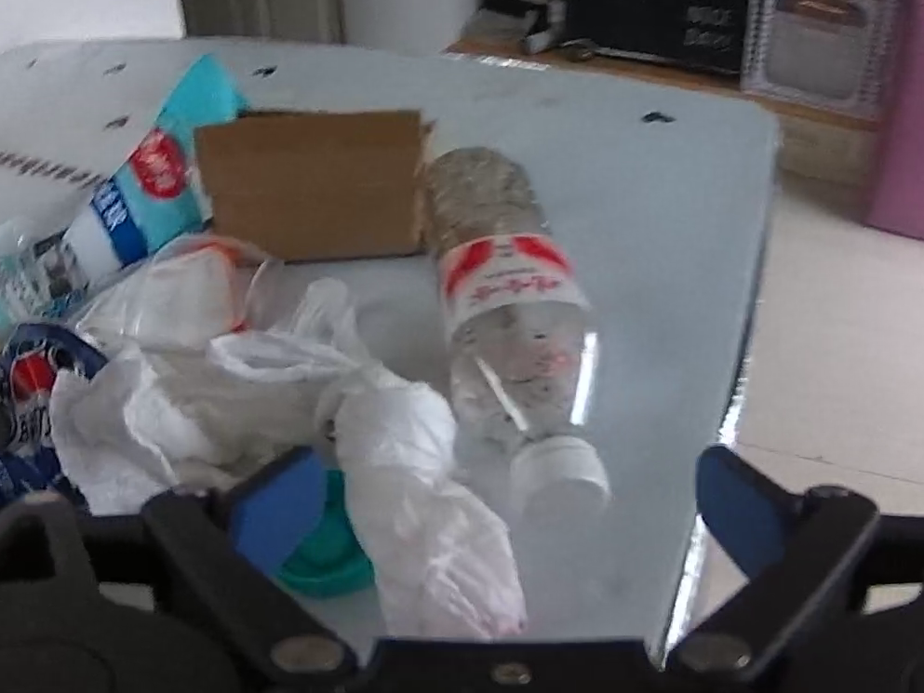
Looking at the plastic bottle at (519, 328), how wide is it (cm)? Approximately 5.7 cm.
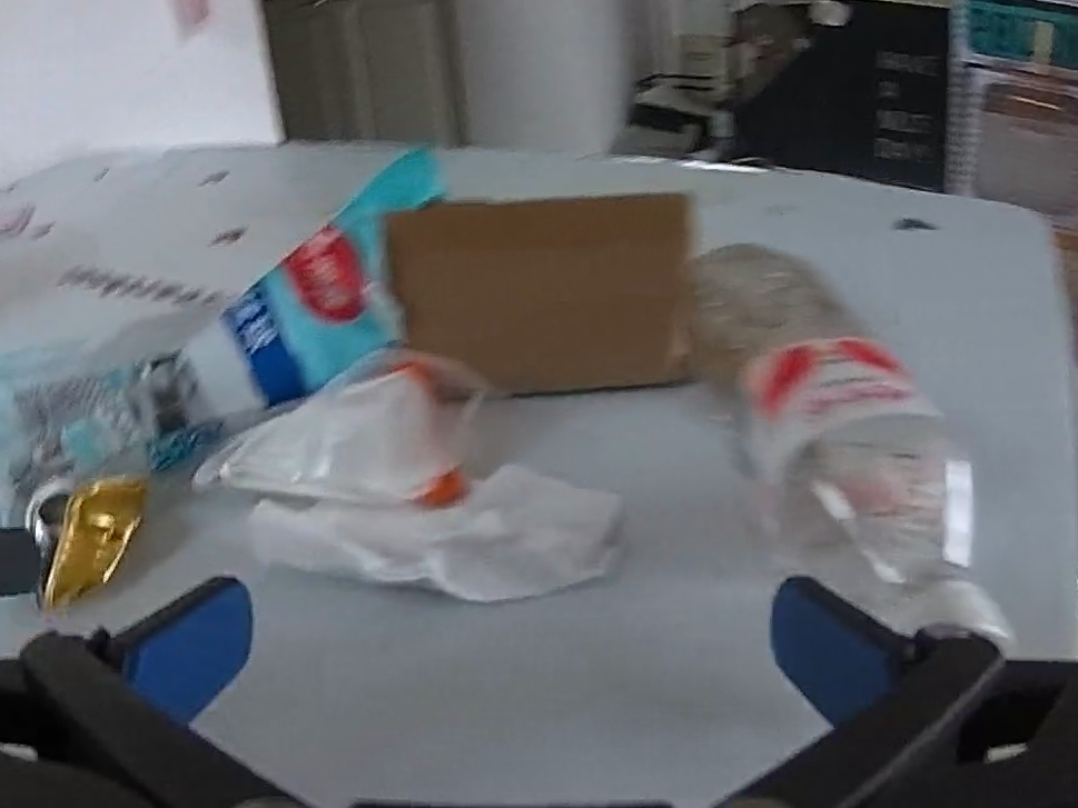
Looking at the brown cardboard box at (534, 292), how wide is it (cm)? Approximately 12.1 cm.
